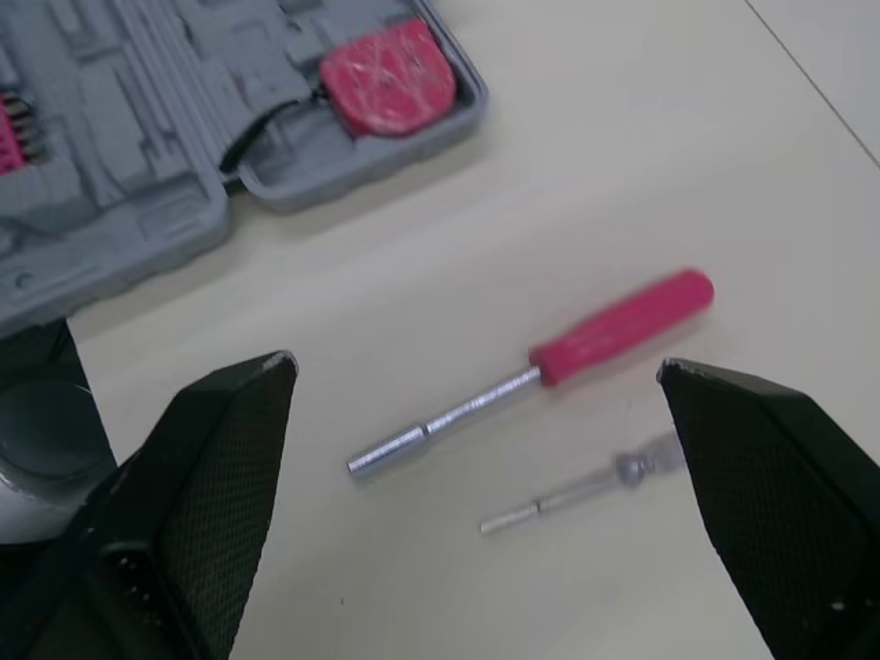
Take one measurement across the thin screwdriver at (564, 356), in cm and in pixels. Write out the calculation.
Physical size ≈ 17.3 cm
Edges: (349, 467), (710, 282)
Size in the image = sqrt((710 - 349)^2 + (467 - 282)^2) = 406 px
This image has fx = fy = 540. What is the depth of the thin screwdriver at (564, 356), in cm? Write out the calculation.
Depth = focal length * physical size / size in the image = 540 * 17.3 / 406 = 23.0 cm
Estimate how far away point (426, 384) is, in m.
0.232
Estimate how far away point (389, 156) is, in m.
0.238
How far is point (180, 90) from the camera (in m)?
0.237
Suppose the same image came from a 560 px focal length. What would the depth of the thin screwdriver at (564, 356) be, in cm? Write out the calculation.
Depth = focal length * physical size / size in the image = 560 * 17.3 / 406 = 23.9 cm
